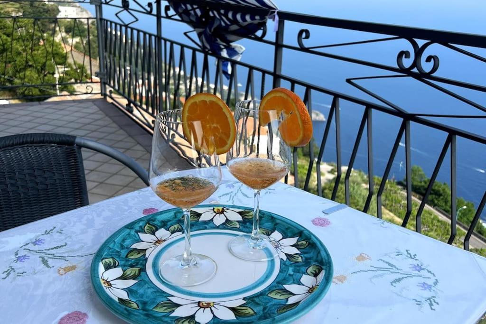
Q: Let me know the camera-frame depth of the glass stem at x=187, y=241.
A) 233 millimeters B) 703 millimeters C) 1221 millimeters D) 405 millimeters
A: B
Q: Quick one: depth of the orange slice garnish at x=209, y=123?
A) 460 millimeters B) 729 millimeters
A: B
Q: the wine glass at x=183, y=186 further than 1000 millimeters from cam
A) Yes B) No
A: B
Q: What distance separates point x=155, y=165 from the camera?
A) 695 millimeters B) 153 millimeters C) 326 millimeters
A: A
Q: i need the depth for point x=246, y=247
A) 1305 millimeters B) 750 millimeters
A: B
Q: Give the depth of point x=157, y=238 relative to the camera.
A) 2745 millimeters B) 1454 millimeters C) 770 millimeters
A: C
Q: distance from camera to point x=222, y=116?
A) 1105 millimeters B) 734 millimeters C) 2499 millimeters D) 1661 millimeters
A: B
